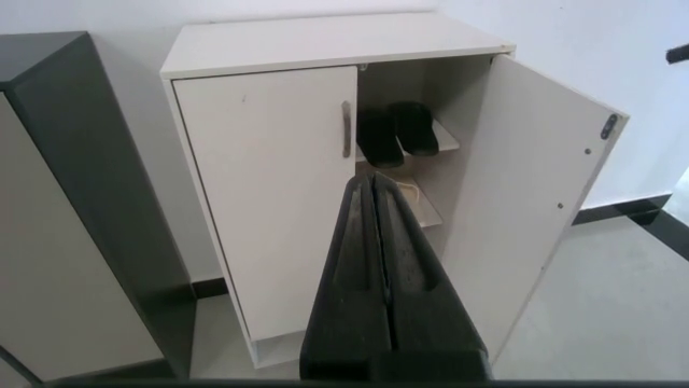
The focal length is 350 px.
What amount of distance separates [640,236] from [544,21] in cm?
95.0

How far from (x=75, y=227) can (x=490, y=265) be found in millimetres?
704

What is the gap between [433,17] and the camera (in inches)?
27.60

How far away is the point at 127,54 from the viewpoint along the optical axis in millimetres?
649

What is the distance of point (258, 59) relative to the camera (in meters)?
0.46

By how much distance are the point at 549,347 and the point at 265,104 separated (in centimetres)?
99.5

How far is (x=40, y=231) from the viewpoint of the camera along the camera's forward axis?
0.52 meters

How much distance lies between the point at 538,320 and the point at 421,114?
72.8cm

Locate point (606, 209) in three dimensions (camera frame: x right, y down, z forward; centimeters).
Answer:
(102.1, 4.5, 135.4)

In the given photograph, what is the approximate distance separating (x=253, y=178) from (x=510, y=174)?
41.3 cm

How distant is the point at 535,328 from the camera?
1003 mm

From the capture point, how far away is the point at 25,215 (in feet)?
1.64

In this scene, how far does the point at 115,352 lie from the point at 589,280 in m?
1.29

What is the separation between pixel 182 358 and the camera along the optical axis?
2.724ft

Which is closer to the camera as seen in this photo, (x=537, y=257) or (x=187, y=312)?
(x=537, y=257)

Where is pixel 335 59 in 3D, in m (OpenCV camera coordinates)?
(-0.010, -0.182, 0.464)

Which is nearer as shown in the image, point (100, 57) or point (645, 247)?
point (100, 57)

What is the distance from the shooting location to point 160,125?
735 millimetres

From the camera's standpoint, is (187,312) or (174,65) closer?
(174,65)

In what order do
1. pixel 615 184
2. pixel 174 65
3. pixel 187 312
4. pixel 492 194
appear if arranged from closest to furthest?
1. pixel 174 65
2. pixel 492 194
3. pixel 187 312
4. pixel 615 184

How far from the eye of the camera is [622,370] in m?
0.94

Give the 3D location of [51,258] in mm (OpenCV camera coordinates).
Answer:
(-458, 94, 549)

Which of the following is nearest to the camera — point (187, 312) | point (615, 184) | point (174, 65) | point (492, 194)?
point (174, 65)
